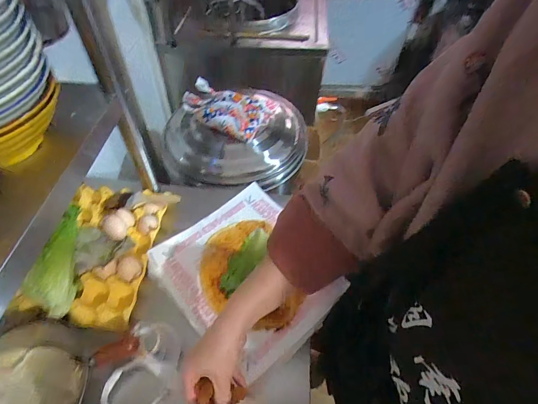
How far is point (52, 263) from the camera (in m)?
0.504
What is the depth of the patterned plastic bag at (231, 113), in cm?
85.2
